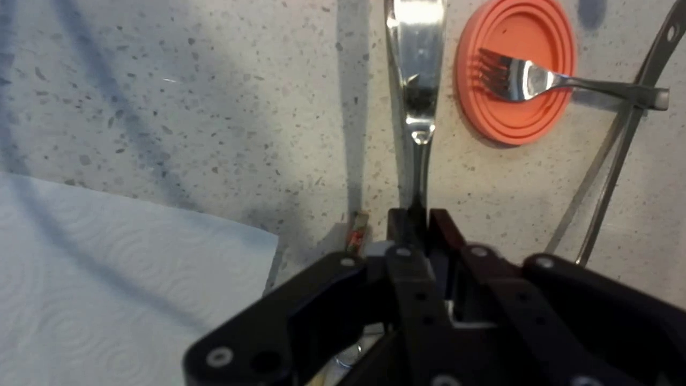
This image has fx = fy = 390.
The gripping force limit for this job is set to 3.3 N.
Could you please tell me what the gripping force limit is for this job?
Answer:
The gripping force limit is 3.3 N.
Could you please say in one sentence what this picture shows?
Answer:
A black gripper is over a speckled pale countertop with metal cutlery, a round coral-coloured item and a white paper towel on it.
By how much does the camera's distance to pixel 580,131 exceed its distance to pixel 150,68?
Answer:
121 millimeters
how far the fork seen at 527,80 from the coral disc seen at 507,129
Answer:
32 millimeters
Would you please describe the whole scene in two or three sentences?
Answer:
The view looks down on a pale, speckled countertop, with a black gripper reaching in from the bottom edge. A shiny metal utensil extends up from the gripper, and to its right a small fork rests with its tines over a round coral-coloured item, near another long, thin metal utensil. A white textured paper towel lies at the lower left, and soft shadows fall across the surface.
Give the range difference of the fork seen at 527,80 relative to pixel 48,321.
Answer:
74 millimeters
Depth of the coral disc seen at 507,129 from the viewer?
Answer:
242 millimeters
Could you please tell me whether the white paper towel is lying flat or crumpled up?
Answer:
Lying flat.
